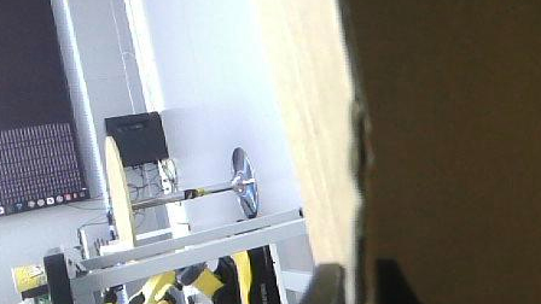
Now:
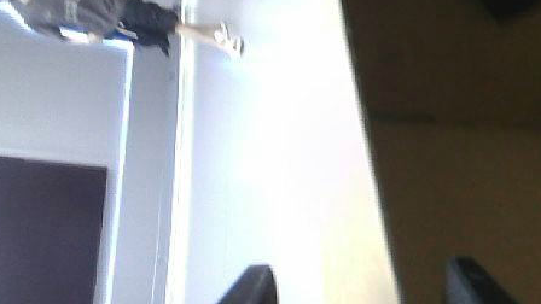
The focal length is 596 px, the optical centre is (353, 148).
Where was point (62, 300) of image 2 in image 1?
[41, 109]
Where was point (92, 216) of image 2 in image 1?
[43, 21]
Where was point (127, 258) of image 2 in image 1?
[94, 59]
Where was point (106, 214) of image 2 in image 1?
[58, 17]
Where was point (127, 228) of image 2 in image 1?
[84, 29]
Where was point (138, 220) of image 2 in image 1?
[92, 18]
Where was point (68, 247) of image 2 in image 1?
[29, 57]
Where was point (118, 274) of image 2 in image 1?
[90, 76]
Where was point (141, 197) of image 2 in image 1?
out of view
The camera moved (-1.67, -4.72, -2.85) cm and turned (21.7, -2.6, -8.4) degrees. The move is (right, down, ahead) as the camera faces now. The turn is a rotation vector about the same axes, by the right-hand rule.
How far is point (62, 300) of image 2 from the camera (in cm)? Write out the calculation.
In image 1: (41, 109)
Lens distortion: small
With the camera's turn undone = (41, 109) rotated by (-21.7, 2.6, 8.4) degrees = (57, 293)
Disparity in y = 293 - 300 = -7 px, too small to triangulate
Depth ≈ 449.8 cm
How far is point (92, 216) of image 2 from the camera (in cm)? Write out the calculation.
In image 1: (43, 21)
Lens distortion: small
With the camera's turn undone = (43, 21) rotated by (-21.7, 2.6, 8.4) degrees = (87, 209)
Disparity in y = 209 - 216 = -7 px, too small to triangulate
Depth ≈ 475.2 cm
